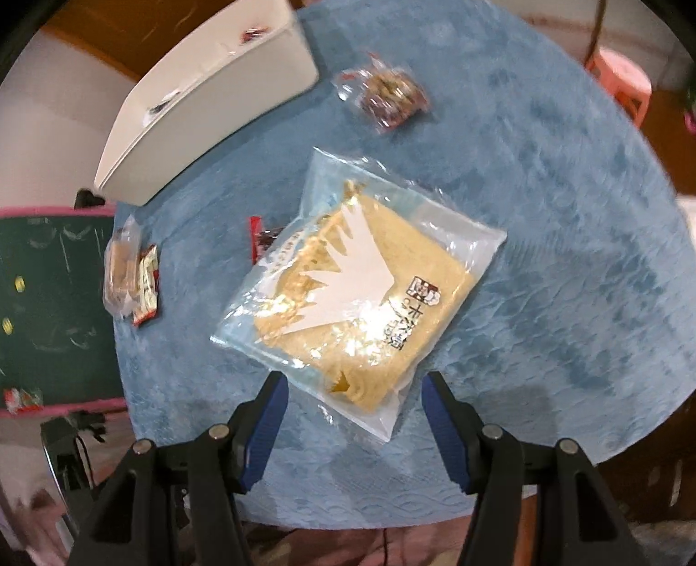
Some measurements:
Looking through the camera, the small dark snack packet at pixel (386,97) is about one hundred seventy-one millimetres away.
The white box at pixel (203,113) and the red wrapper at pixel (258,241) sit about one hundred sixty millimetres from each other.
The white box at pixel (203,113) appears at a camera distance of two hundred eleven millimetres.
From where the picture was taken, pixel (482,223) is about one hundred fifty-nine millimetres away.
